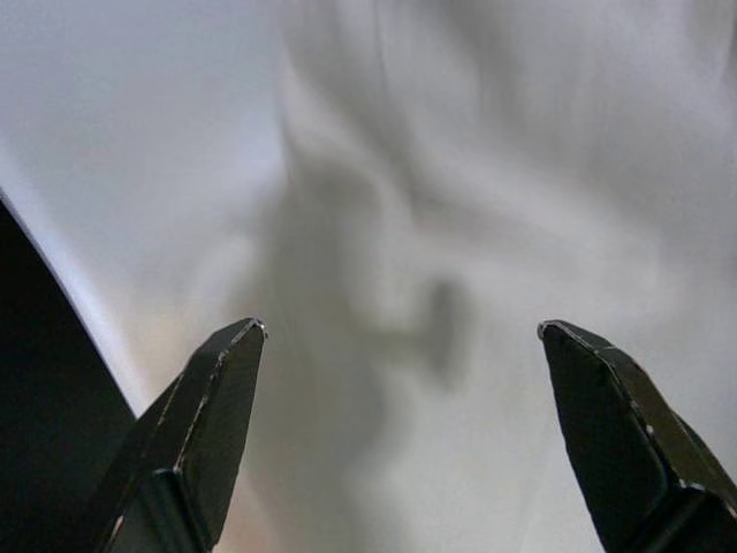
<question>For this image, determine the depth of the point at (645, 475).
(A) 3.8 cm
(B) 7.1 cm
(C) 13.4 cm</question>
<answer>(B) 7.1 cm</answer>
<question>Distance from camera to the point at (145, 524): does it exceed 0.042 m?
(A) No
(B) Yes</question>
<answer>(B) Yes</answer>
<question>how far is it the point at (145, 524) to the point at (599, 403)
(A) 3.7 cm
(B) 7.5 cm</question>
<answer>(B) 7.5 cm</answer>
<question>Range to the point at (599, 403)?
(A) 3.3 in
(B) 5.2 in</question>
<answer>(A) 3.3 in</answer>
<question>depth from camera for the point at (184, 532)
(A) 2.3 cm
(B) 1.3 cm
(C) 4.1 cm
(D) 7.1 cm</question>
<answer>(D) 7.1 cm</answer>
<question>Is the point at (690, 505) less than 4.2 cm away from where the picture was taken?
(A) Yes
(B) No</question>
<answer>(B) No</answer>
